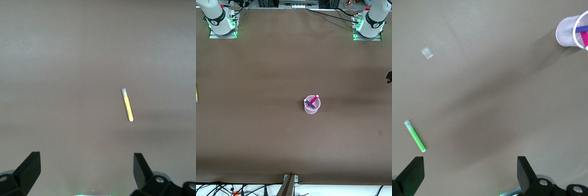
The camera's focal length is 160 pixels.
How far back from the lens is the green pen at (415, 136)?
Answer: 53.6 cm
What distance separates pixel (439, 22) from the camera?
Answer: 43.7 cm
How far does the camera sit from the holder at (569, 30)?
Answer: 41.9 cm
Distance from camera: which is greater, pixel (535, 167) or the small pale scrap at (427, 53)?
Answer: Pixel (535, 167)
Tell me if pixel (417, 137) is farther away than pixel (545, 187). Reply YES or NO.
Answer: YES
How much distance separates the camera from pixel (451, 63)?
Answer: 47.7 cm
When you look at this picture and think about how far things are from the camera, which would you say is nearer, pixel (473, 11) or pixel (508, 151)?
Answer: Pixel (473, 11)
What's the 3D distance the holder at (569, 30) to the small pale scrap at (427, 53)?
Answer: 39.6 cm
